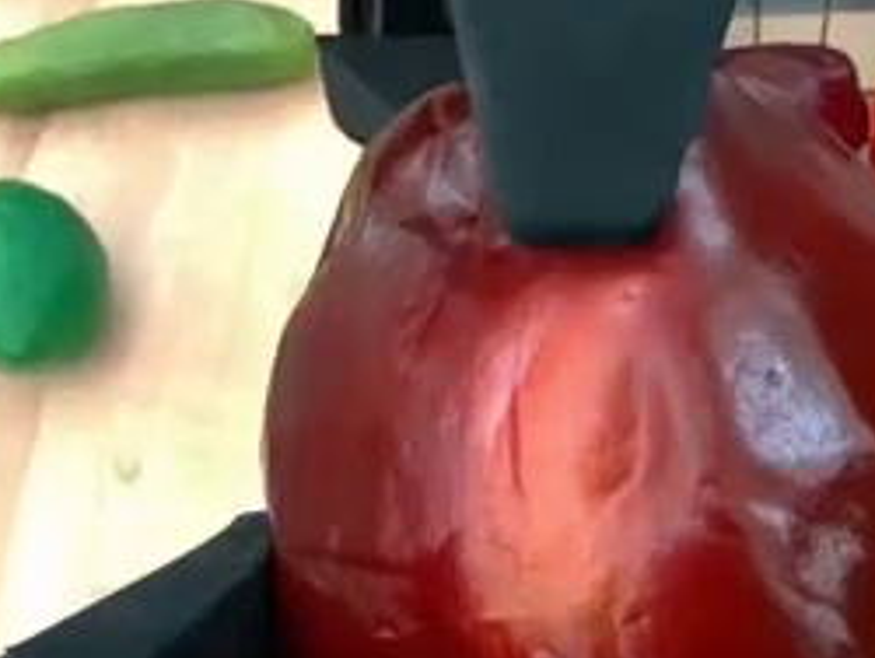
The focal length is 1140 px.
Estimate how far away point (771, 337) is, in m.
0.079
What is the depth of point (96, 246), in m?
0.449
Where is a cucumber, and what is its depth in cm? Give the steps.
Location: (131, 61)
Edges: (125, 4), (135, 98)
Apparent size = sqrt((135 - 125)^2 + (98 - 4)^2) = 95 px
True size ≈ 4.0 cm
Depth = focal length * true size / apparent size = 1140 * 4.0 / 95 = 48.0 cm
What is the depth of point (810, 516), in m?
0.077
